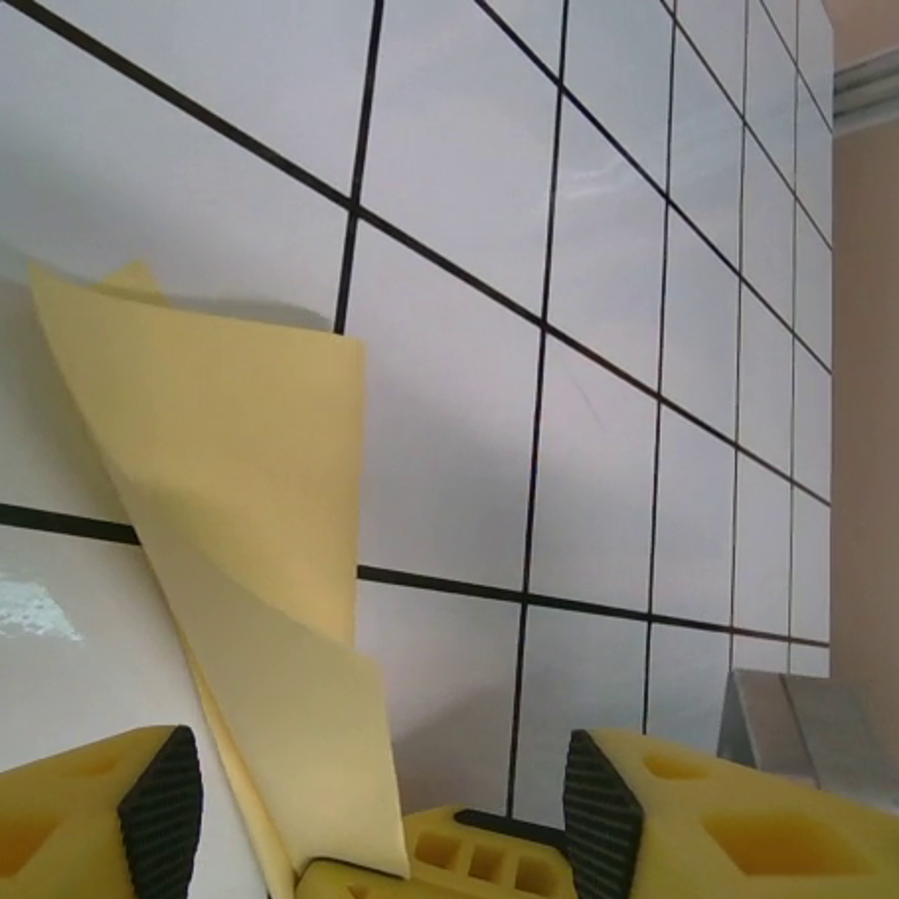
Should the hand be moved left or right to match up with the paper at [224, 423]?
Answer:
That's left.
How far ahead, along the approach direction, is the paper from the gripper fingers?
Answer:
Roughly 10.0 centimeters.
